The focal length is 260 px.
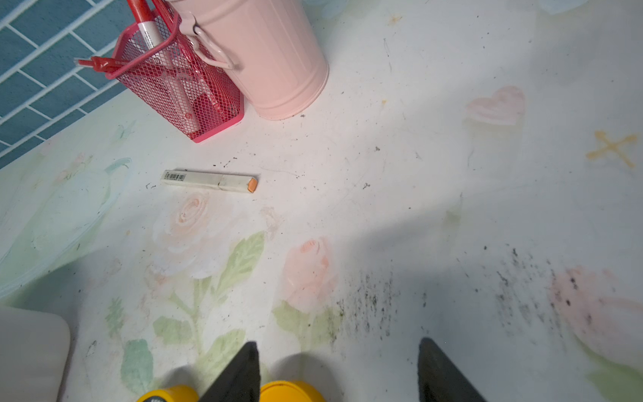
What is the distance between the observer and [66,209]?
380 millimetres

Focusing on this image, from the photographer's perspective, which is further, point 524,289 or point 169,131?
point 169,131

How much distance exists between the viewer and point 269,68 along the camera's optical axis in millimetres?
223

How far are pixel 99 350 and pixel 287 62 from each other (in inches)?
11.67

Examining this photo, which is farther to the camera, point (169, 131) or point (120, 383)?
point (169, 131)

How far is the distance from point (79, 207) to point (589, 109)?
551 mm

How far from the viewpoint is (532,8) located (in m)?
0.205

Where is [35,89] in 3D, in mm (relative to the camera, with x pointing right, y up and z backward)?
(-512, 186, -482)

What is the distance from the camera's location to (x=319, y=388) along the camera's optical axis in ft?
0.505

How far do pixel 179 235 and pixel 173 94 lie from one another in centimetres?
13.4

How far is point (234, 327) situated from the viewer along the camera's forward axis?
0.195 meters

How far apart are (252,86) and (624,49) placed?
0.274 metres

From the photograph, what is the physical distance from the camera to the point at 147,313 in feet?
0.770

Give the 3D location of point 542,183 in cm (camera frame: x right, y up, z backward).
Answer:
(13.5, 1.0, -15.0)

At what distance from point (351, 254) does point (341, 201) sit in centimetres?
4.1

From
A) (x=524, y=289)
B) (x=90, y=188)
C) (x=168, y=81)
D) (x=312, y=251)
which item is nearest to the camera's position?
(x=524, y=289)

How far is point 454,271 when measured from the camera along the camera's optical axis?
5.93 inches

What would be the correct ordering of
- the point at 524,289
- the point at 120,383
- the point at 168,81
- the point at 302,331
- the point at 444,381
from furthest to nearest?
the point at 168,81 → the point at 120,383 → the point at 302,331 → the point at 524,289 → the point at 444,381

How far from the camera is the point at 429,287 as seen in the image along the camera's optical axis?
15.2 centimetres

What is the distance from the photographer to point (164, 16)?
250 millimetres

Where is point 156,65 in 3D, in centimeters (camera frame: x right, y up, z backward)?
(-15.0, 11.5, -24.0)

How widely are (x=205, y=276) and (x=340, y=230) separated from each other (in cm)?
12.7
